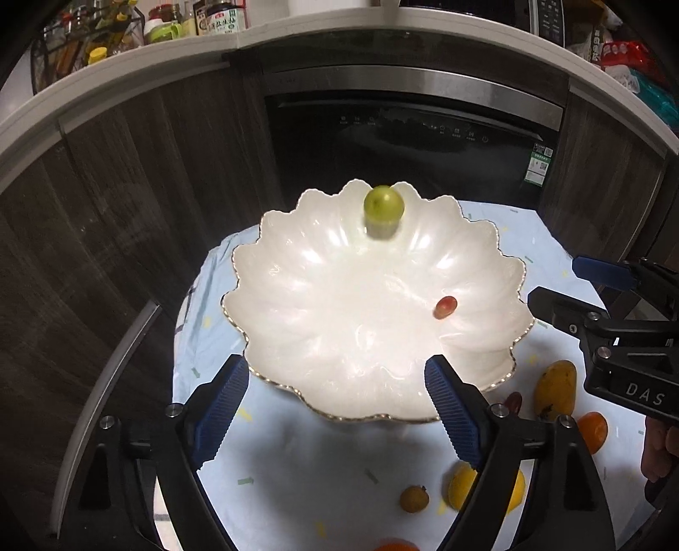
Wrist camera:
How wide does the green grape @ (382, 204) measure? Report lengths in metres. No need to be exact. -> My estimate is 0.05 metres.
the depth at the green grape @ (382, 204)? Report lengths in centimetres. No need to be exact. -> Roughly 28 centimetres.
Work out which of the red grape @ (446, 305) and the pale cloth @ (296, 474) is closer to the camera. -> That's the pale cloth.
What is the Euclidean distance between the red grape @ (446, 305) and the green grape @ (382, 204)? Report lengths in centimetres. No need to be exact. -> My estimate is 13 centimetres.
